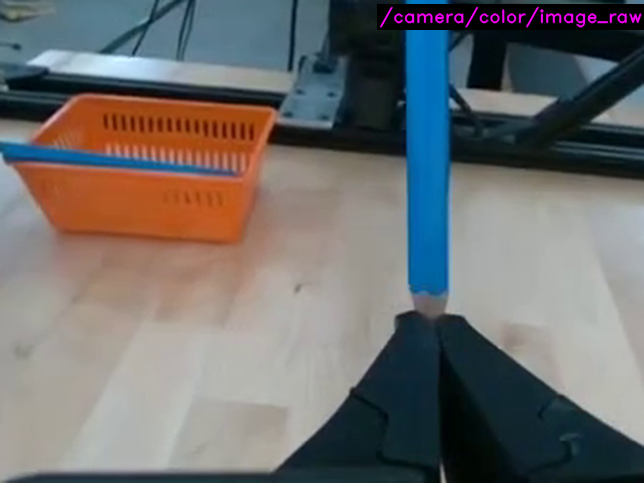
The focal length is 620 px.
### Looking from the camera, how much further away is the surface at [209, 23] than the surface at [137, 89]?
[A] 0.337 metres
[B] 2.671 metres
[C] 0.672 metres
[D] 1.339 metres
B

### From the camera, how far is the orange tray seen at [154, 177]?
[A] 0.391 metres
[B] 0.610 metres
A

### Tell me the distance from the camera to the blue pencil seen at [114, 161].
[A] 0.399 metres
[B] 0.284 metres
A

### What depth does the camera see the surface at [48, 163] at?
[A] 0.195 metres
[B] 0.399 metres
B

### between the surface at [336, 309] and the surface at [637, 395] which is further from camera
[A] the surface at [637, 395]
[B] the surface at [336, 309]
B

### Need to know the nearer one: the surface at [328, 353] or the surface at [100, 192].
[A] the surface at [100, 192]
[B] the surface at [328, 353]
B

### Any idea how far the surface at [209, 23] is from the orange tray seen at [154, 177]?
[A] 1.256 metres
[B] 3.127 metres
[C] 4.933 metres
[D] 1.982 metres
B

